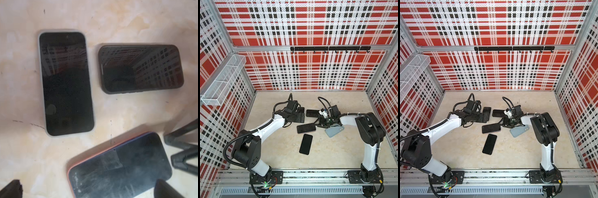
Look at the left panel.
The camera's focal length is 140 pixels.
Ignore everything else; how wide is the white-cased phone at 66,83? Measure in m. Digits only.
0.069

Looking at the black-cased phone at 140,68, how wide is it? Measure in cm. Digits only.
7.4

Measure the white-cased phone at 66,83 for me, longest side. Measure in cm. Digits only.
14.6

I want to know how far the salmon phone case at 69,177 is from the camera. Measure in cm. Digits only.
19.4

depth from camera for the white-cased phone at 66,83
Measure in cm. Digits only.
20.2

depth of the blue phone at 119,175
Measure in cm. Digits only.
20.3

